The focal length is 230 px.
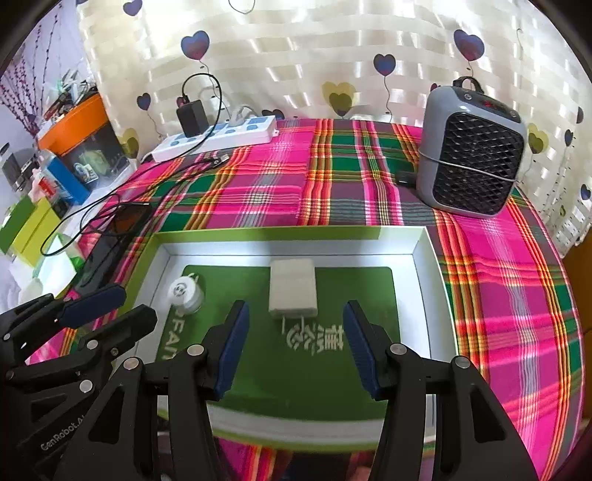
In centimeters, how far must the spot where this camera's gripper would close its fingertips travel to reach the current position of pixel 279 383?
5.4

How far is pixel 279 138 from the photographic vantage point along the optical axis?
0.35m

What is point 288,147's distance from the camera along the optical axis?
1.067 ft

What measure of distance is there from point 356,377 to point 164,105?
1.975 ft

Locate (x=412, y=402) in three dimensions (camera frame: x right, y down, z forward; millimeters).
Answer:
(35, 46, 49)

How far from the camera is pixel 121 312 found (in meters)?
0.14

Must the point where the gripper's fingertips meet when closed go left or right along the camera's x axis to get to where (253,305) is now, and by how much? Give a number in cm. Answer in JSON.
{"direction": "left", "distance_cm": 3.2}

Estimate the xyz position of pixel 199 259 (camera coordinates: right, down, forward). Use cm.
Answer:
(-9.0, 1.1, 20.3)

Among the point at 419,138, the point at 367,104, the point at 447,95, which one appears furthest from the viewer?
the point at 367,104

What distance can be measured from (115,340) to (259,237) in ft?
0.42

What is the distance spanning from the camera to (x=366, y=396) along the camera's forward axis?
0.12 meters

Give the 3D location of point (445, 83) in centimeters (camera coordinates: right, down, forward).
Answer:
(28.1, -30.6, 26.6)

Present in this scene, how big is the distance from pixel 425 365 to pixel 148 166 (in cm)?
52.2

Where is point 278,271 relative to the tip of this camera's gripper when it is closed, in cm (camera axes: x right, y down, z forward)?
(-1.3, -1.9, 3.3)

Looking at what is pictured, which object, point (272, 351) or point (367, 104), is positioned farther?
point (367, 104)

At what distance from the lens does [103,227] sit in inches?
10.71

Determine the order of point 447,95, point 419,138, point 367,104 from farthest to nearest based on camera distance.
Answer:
point 367,104 → point 419,138 → point 447,95

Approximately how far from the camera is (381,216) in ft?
0.70

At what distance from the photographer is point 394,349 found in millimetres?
74

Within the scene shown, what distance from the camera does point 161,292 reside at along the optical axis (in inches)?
7.25

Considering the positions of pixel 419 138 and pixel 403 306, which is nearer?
pixel 403 306

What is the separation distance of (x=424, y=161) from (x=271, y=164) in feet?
0.65

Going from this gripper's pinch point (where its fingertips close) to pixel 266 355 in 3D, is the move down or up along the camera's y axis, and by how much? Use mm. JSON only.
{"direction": "down", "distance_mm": 38}

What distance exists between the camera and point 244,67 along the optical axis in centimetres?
31.7

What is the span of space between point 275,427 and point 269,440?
0.01m

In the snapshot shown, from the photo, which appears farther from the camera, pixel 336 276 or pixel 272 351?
pixel 336 276

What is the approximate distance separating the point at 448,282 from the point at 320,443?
0.519 feet
